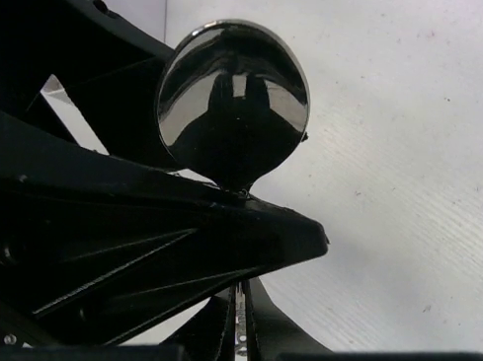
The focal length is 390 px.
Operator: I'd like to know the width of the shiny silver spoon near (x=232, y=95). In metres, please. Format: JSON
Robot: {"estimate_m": 0.041}
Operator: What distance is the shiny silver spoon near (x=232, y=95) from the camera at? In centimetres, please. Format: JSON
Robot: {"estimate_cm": 10.1}
